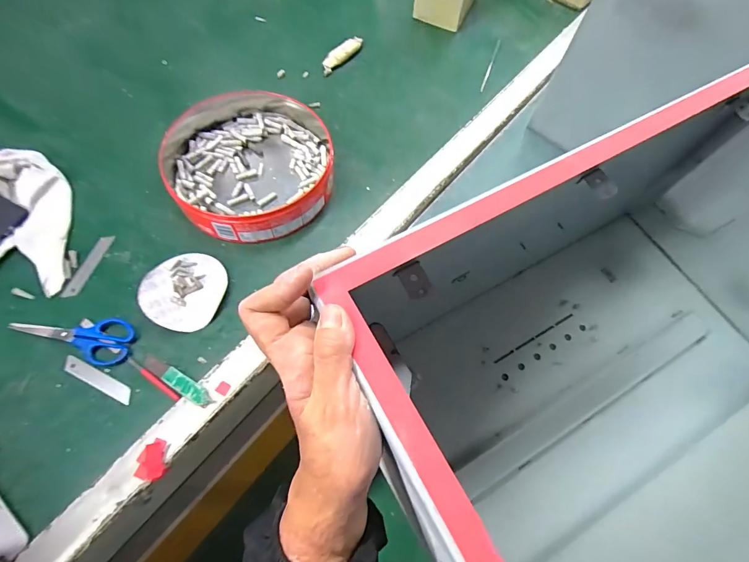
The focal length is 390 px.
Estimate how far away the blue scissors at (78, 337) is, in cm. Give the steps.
Opposite edges: (10, 328), (128, 323)
True span across the line of sight ≈ 15.7 cm
Apparent span = √((128 − 10)² + (328 − 323)²) = 118 px
Depth = focal length × true span / apparent span = 390 × 15.7 / 118 = 51.9 cm
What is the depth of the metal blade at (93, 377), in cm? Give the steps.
Opposite edges: (65, 361), (130, 398)
True span across the line of sight ≈ 9.5 cm
Apparent span = √((130 − 65)² + (398 − 361)²) = 75 px
Depth = focal length × true span / apparent span = 390 × 9.5 / 75 = 49.4 cm
